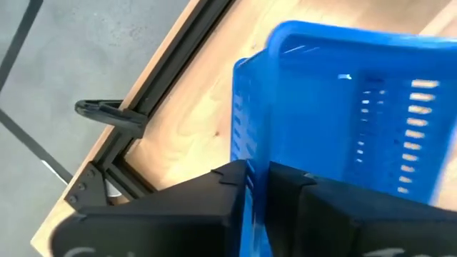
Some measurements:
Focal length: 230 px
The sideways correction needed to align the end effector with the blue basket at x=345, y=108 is 8.0 cm to the right.
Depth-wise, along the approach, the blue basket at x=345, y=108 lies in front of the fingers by 7.9 cm.
